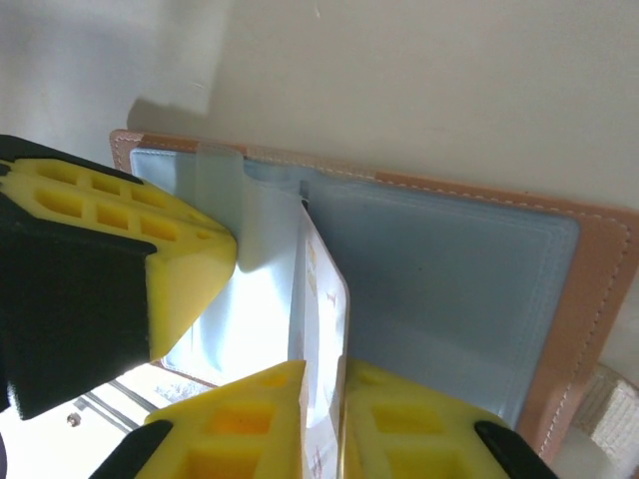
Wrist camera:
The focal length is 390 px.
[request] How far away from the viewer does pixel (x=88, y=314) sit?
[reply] 92 millimeters
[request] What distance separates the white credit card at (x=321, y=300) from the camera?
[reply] 107 millimeters
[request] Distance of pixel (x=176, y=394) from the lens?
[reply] 198 millimeters
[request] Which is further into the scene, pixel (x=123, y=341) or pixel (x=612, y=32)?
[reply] pixel (x=123, y=341)
